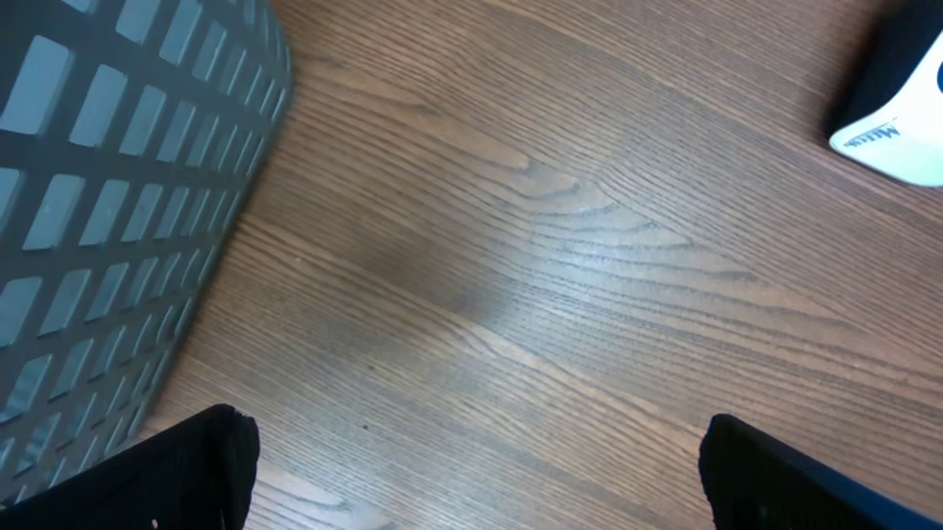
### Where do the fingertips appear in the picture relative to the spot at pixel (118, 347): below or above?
below

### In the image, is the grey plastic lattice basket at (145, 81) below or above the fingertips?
above

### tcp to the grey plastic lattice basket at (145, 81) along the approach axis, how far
about 4.2 in

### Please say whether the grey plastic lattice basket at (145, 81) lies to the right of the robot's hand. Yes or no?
no

